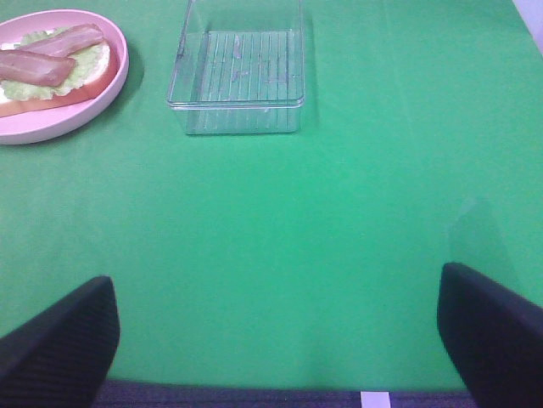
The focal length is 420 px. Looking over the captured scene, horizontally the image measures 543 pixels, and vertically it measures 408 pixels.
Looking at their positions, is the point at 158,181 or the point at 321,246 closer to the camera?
the point at 321,246

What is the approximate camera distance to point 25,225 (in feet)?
1.259

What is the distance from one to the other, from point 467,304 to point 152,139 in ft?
1.245

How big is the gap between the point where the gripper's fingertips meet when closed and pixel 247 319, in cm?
21.9

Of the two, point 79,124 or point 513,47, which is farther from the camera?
point 513,47

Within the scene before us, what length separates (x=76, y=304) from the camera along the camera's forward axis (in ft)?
0.323

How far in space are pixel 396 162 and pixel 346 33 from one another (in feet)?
0.659

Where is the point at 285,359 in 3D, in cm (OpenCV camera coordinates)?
(1.0, 12.3, 31.0)

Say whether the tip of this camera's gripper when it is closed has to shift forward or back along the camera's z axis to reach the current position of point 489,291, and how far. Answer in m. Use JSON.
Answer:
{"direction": "back", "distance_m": 0.022}

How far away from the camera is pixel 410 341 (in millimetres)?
313

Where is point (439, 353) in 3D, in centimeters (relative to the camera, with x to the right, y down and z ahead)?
(12.0, 11.8, 30.7)

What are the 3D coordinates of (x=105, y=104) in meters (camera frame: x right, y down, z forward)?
(-0.175, -0.089, 0.451)

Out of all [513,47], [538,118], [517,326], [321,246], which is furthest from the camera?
[513,47]

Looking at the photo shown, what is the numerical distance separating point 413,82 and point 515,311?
0.413 meters

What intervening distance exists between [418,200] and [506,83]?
0.187 metres

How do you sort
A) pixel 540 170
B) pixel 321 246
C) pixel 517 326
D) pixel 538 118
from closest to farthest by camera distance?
pixel 517 326 → pixel 321 246 → pixel 540 170 → pixel 538 118

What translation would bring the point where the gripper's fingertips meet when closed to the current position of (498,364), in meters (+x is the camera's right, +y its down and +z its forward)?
(0.050, 0.007, -0.027)

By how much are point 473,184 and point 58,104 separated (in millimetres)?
425

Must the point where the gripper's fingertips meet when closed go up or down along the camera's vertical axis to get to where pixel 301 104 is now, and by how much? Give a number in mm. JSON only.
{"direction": "up", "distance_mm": 110}

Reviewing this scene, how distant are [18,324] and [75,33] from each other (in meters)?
0.324

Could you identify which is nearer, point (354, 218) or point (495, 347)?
point (495, 347)

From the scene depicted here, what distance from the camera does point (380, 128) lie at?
0.429 meters

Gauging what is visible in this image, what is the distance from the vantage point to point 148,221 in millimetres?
380

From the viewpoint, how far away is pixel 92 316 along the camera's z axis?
0.342 ft

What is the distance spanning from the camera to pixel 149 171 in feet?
1.352

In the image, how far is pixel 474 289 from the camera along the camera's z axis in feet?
0.332

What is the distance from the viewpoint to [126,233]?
0.374 meters
